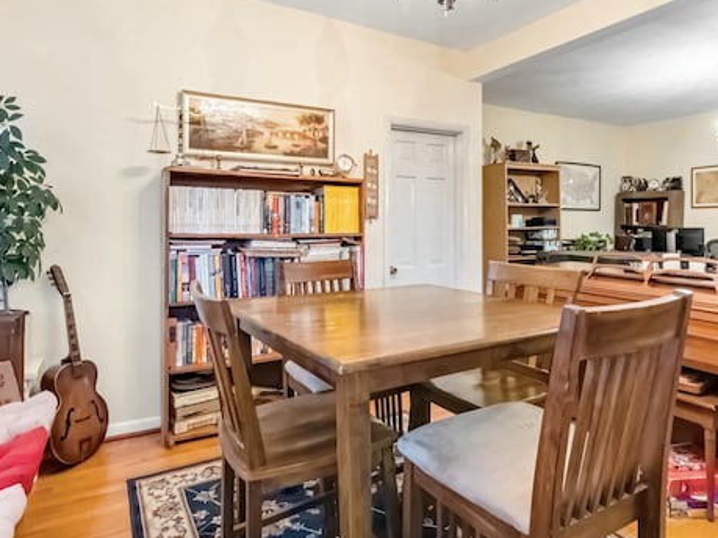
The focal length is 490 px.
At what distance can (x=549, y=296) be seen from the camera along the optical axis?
78.8 inches

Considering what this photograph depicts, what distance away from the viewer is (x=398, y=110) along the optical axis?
3530 mm

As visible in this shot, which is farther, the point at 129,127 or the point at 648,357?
the point at 129,127

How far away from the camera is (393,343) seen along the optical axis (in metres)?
1.25

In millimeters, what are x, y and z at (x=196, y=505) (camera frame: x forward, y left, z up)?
(2104, 670, -977)

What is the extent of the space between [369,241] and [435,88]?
1.30m

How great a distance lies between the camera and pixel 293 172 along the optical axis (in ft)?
10.1

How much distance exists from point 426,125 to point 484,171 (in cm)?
130

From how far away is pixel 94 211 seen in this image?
2671 mm

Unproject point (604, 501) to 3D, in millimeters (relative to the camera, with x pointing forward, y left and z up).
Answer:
(1085, -537, -506)

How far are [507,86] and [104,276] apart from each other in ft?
12.4

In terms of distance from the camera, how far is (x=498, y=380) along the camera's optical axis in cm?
199

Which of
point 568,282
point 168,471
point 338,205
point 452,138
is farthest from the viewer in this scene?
point 452,138

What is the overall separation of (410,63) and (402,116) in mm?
408

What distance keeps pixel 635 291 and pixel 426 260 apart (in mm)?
1648

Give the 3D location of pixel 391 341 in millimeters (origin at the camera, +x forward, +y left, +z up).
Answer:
(1270, -85, -185)

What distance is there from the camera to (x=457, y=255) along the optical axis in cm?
392

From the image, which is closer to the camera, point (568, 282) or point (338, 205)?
point (568, 282)

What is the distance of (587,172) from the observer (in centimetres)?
608

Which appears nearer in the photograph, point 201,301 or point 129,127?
point 201,301

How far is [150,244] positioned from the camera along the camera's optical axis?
282cm

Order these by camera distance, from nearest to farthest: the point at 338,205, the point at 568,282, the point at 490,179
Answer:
the point at 568,282 < the point at 338,205 < the point at 490,179

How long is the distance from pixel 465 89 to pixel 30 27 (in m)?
2.83
